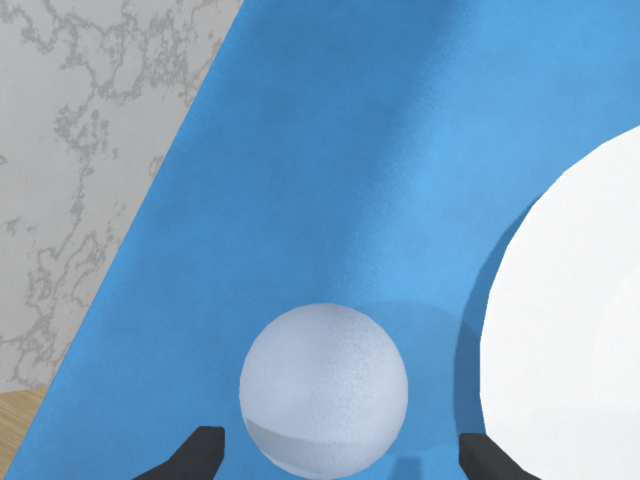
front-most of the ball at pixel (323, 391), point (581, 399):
ball at pixel (323, 391)
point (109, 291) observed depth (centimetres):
24.4
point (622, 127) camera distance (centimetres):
23.5
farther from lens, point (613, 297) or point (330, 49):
point (330, 49)
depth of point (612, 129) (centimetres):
23.6
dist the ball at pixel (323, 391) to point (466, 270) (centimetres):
10.4
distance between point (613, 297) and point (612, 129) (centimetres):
8.4
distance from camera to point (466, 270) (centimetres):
22.8
